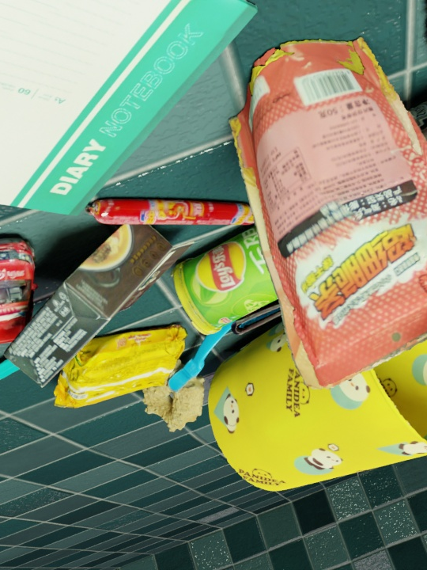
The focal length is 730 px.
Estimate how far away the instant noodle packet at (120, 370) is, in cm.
77.9
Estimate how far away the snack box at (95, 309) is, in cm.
57.5
